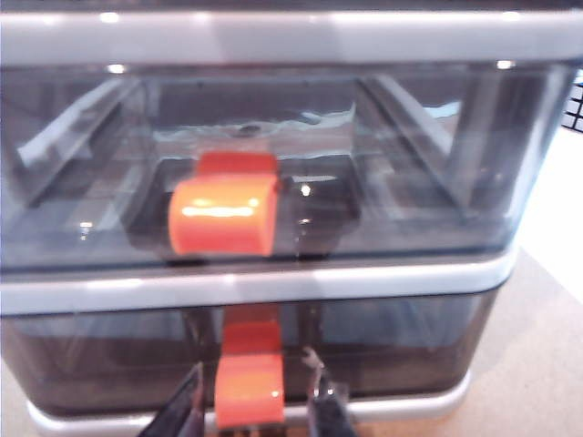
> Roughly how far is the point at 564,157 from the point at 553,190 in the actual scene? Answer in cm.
10.7 centimetres
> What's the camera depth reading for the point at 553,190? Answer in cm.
43.5 centimetres
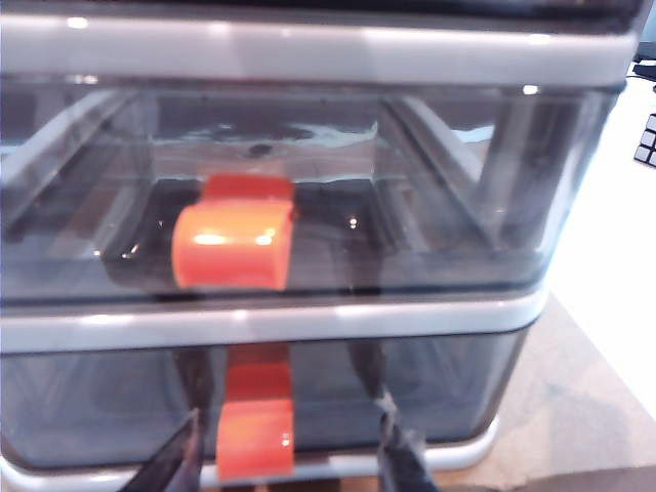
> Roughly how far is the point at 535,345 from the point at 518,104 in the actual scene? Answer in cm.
11.5 centimetres
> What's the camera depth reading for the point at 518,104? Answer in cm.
8.4 centimetres
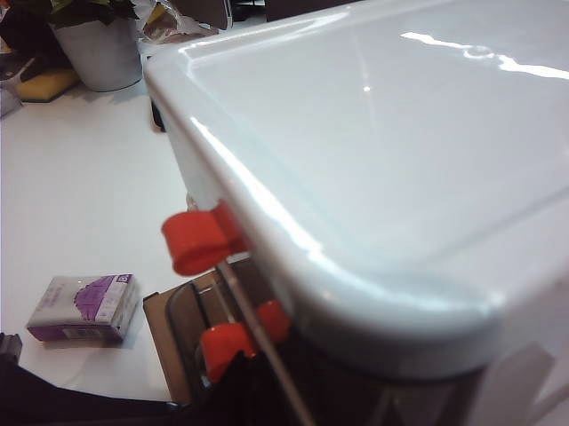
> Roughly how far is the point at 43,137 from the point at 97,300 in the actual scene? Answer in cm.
47.3 centimetres
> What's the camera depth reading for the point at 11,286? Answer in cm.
40.7 centimetres
